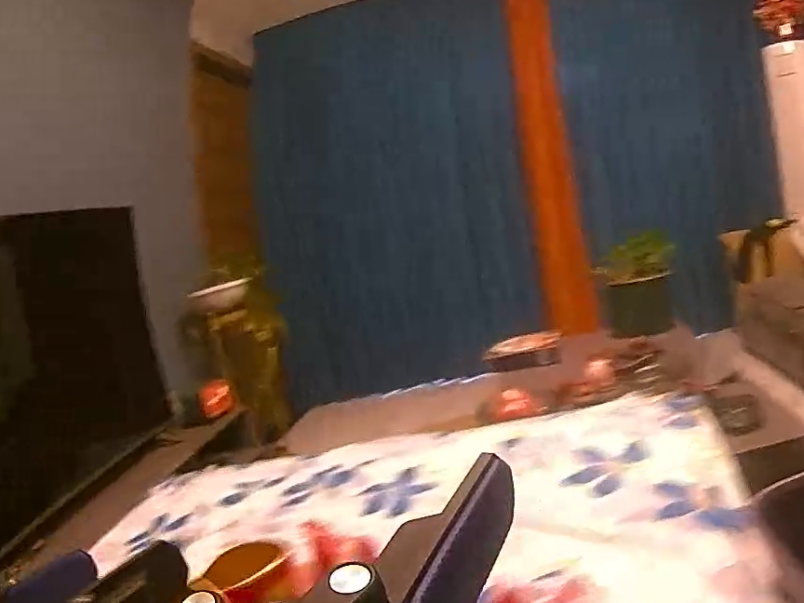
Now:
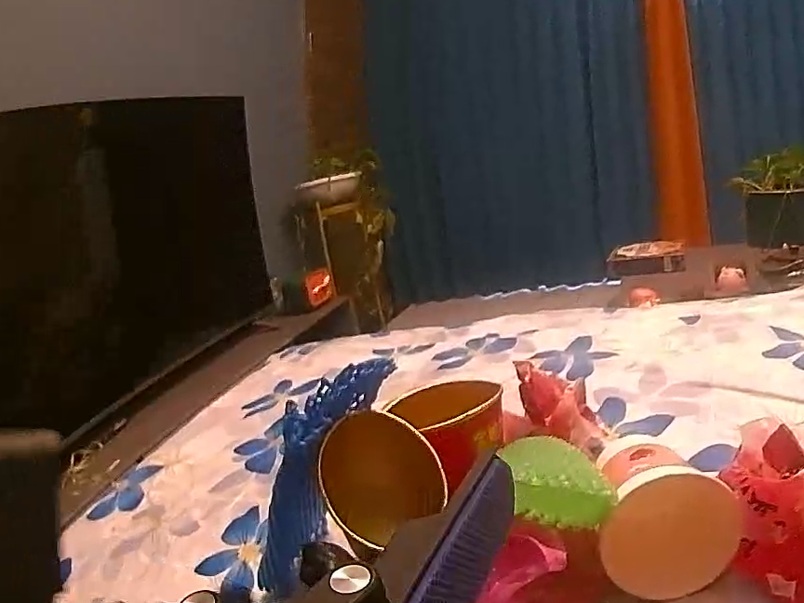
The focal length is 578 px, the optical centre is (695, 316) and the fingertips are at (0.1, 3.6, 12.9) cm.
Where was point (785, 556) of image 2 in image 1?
out of view
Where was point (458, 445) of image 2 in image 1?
out of view
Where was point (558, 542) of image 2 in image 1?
out of view
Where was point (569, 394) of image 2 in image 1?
[351, 547]
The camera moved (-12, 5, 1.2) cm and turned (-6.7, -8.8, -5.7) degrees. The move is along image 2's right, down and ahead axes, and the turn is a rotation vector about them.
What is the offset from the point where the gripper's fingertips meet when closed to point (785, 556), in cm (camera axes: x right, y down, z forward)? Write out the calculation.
In image 1: out of view, so can't triangulate
Estimated depth ≈ 25.0 cm
Right of the camera ≈ 4.2 cm
Down from the camera ≈ 11.2 cm
Offset = (right, down, depth) − fingertips = (4.2, 11.2, 25.0) − (0.1, 3.6, 12.9) = (4.1, 7.6, 12.1) cm
Between the fingers? no
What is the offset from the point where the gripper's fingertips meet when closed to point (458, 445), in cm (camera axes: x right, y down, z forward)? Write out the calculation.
In image 1: out of view, so can't triangulate
Estimated depth ≈ 29.7 cm
Right of the camera ≈ -13.3 cm
Down from the camera ≈ 7.2 cm
Offset = (right, down, depth) − fingertips = (-13.3, 7.2, 29.7) − (0.1, 3.6, 12.9) = (-13.4, 3.6, 16.8) cm
Between the fingers? no
